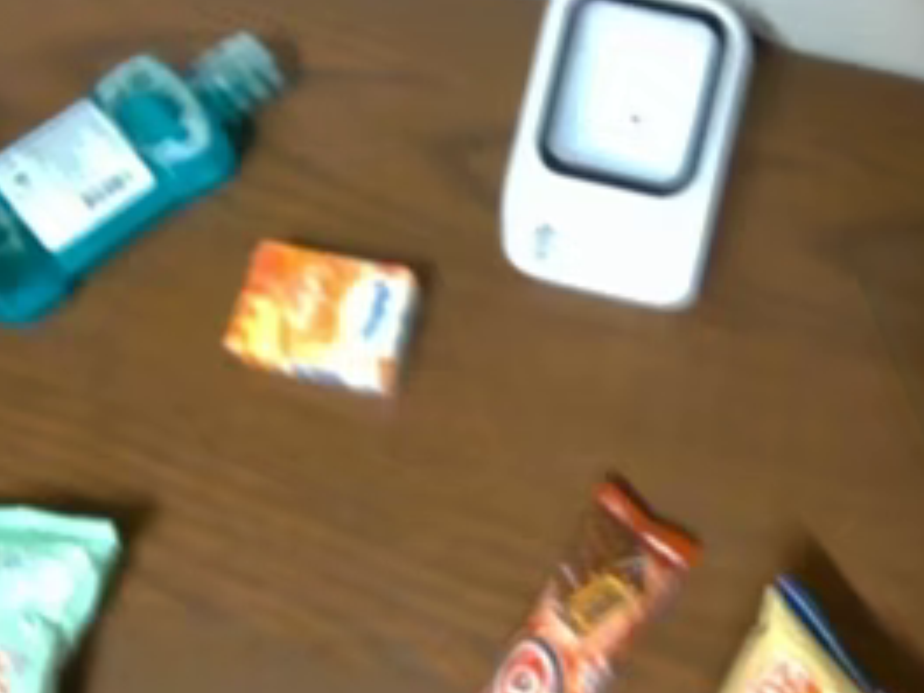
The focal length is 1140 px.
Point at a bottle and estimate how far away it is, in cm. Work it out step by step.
Pixel: (29, 218)
Edge pixels: (71, 106), (149, 223)
Size in pixels = sqrt((149 - 71)^2 + (223 - 106)^2) = 141 px
Actual size: about 6.6 cm
Distance from the camera = focal length * actual size / size in pixels = 1140 * 6.6 / 141 = 53.4 cm
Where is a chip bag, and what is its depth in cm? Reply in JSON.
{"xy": [22, 558], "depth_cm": 46.3}
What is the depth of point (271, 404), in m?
0.523
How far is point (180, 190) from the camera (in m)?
0.535
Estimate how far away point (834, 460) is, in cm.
52.2
